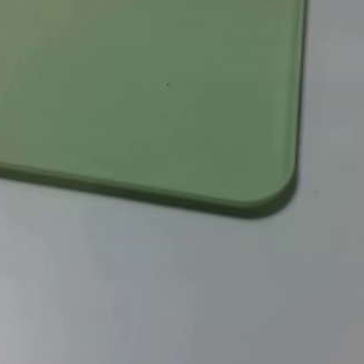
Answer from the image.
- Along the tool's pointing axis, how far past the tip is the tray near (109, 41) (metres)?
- 0.360 metres
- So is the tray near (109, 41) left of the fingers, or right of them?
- left
